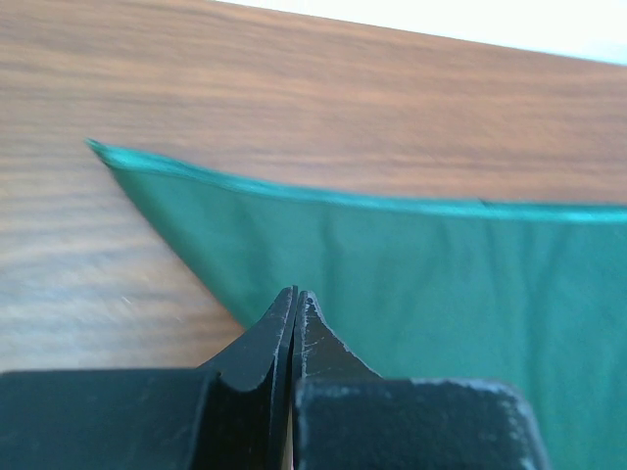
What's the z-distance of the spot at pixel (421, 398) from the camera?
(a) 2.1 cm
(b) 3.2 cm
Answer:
(b) 3.2 cm
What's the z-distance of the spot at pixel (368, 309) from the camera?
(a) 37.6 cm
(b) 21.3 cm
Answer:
(b) 21.3 cm
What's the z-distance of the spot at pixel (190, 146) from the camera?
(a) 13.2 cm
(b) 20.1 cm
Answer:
(b) 20.1 cm
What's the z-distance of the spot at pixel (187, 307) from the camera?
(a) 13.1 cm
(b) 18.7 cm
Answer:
(b) 18.7 cm
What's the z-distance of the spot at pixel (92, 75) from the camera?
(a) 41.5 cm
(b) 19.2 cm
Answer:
(b) 19.2 cm
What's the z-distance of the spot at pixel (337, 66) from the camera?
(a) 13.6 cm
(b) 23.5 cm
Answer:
(b) 23.5 cm
